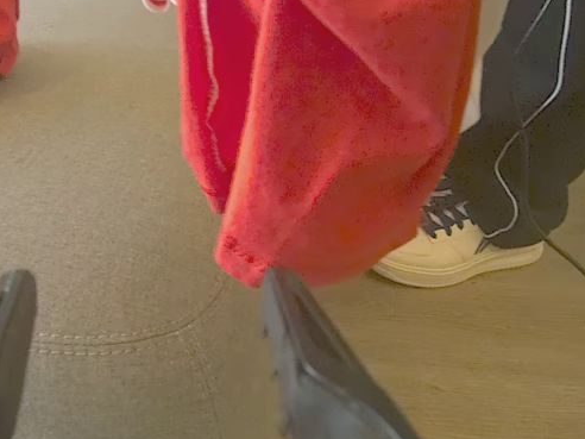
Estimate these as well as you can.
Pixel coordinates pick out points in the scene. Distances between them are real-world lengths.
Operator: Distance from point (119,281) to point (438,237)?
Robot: About 65.7 cm apart.
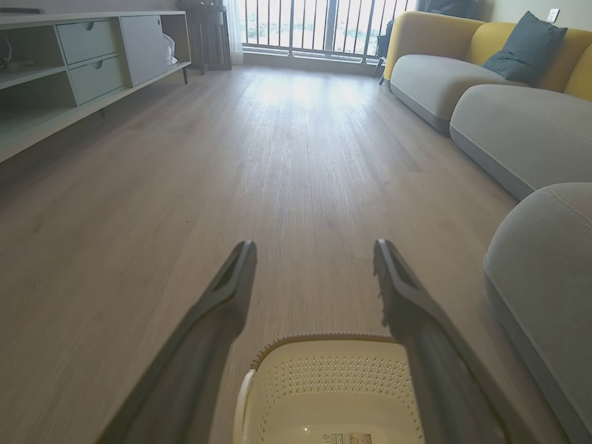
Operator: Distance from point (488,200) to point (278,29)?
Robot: About 302.5 cm apart.
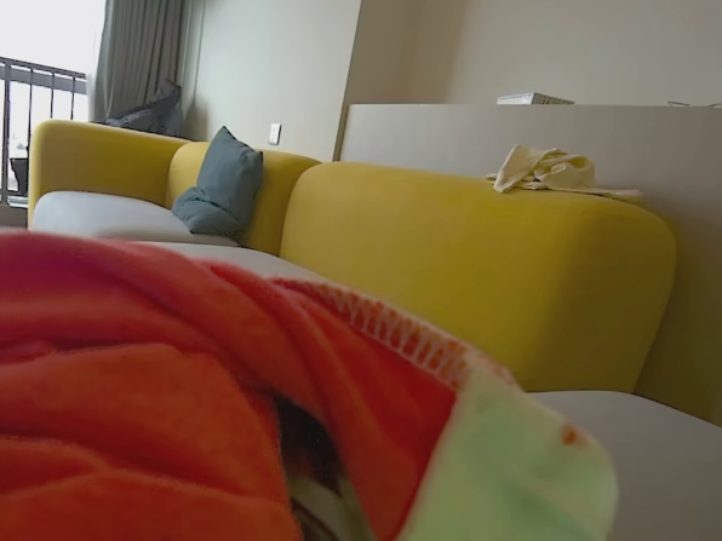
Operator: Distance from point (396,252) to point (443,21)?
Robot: About 113.6 cm apart.
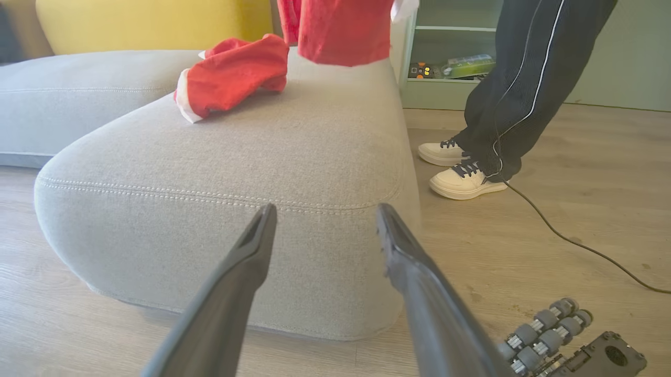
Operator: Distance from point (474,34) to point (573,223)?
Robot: About 110.9 cm apart.
